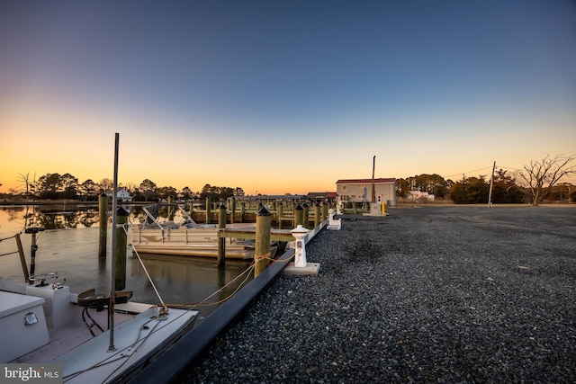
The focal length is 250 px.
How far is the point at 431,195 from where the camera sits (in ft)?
187

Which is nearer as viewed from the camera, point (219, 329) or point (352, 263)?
point (219, 329)

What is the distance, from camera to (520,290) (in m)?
3.65

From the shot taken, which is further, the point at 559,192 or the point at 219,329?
the point at 559,192

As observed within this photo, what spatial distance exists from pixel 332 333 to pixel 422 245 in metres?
5.75

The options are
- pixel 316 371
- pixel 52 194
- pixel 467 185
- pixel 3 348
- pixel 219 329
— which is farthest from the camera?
pixel 52 194

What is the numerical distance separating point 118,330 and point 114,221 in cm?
200

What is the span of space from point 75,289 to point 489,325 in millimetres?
10738

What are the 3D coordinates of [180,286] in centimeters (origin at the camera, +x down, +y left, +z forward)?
(314, 357, 813)

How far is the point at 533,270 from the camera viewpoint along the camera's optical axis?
4.68 meters

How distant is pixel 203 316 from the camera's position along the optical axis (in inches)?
234

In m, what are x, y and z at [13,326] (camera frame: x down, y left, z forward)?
(1.62, 3.30, 2.94)

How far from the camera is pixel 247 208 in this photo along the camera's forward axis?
92.7ft

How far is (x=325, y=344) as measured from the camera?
222 centimetres

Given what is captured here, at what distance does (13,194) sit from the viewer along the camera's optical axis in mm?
67125

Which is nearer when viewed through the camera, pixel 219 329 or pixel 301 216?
pixel 219 329

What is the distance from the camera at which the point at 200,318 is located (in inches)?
226

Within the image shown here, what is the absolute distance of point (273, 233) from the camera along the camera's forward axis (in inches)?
271

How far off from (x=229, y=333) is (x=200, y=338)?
0.35m

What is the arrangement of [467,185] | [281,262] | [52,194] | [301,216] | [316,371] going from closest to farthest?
[316,371] < [281,262] < [301,216] < [467,185] < [52,194]

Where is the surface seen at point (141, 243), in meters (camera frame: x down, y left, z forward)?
(2.45, 6.99, 11.72)

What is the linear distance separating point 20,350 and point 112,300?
7.00 feet

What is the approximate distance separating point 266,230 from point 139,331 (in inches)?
99.2
